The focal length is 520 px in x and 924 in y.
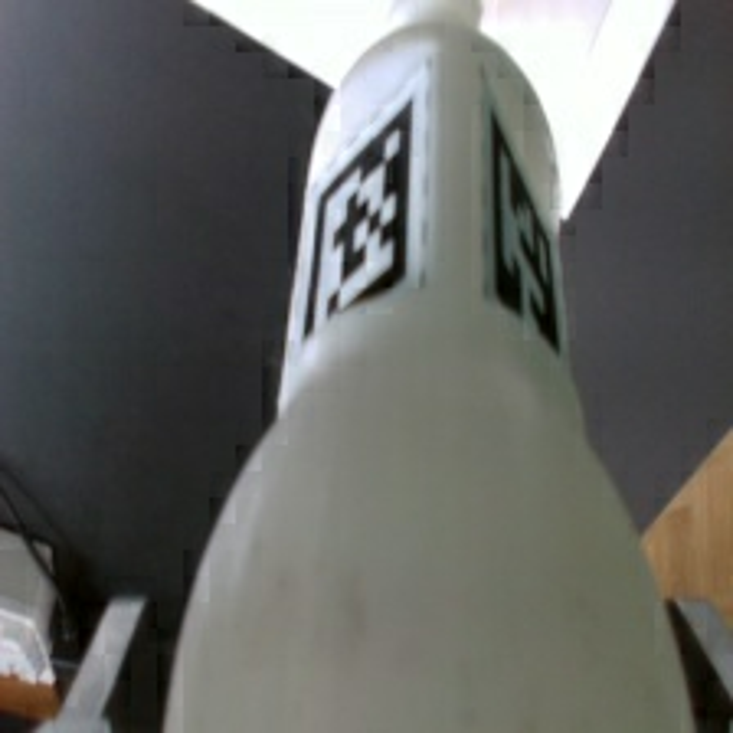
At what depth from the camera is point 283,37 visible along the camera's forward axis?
0.551 ft

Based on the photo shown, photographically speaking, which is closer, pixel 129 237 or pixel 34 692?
pixel 129 237

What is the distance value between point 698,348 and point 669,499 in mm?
76

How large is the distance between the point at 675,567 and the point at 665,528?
0.395 feet

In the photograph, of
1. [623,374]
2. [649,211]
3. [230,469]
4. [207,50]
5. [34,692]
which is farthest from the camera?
[34,692]

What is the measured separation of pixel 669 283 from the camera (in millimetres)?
245

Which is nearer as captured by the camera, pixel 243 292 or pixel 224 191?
pixel 224 191

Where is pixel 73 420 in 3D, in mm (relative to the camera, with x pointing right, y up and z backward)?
(-180, -20, -314)

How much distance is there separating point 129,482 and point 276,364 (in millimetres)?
128

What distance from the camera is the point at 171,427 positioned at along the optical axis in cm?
31.2

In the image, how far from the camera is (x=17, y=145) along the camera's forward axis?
23.0 cm

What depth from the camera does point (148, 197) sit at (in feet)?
0.78

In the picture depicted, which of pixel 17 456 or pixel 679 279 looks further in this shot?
pixel 17 456

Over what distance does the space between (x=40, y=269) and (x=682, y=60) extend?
0.968ft

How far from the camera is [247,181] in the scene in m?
0.23

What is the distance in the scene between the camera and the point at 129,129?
0.22 m

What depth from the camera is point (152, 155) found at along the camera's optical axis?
228 millimetres

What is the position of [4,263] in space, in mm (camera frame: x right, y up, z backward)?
(-185, 28, -261)

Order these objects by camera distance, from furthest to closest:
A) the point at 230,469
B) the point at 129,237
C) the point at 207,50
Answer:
the point at 230,469 → the point at 129,237 → the point at 207,50

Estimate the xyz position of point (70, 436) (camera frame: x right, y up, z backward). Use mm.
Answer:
(-187, -27, -322)

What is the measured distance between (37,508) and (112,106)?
22.0 cm

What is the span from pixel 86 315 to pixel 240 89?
0.12m

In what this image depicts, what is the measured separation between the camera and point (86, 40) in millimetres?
207
